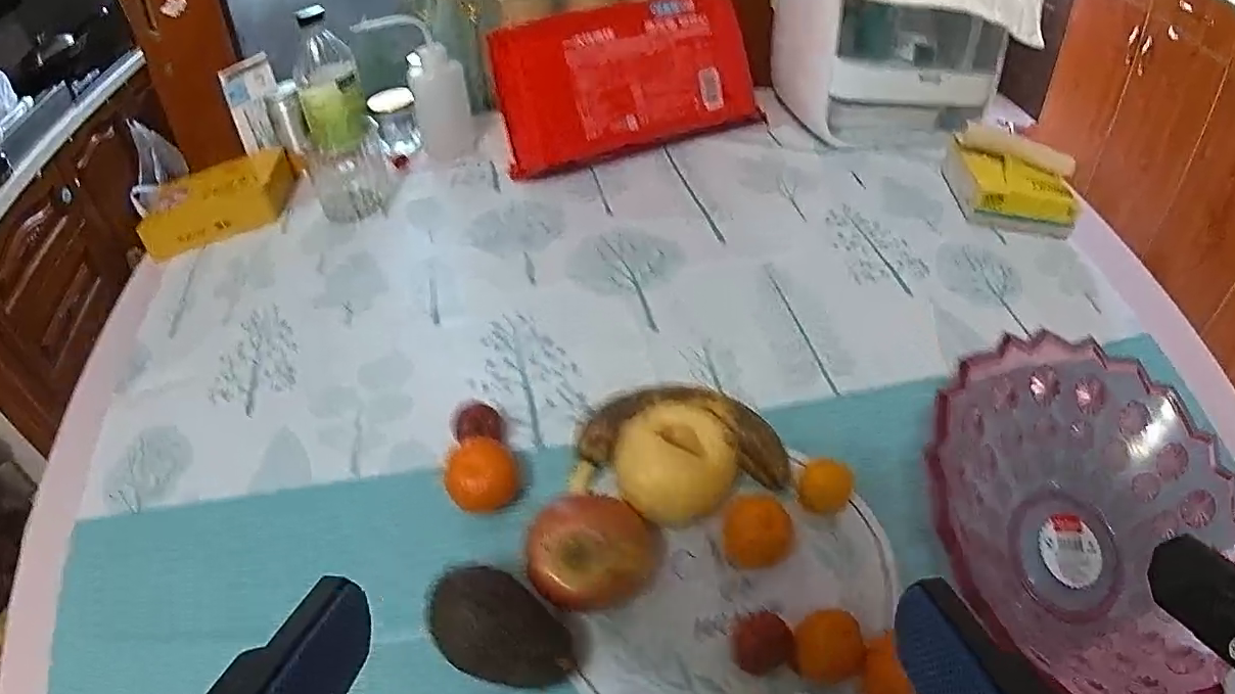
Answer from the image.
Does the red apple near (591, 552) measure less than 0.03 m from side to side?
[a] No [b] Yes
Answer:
[a]
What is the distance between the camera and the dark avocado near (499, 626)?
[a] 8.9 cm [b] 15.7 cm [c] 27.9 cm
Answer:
[c]
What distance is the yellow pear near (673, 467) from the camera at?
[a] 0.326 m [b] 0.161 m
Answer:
[a]
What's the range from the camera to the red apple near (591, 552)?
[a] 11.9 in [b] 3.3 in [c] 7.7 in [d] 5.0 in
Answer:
[a]
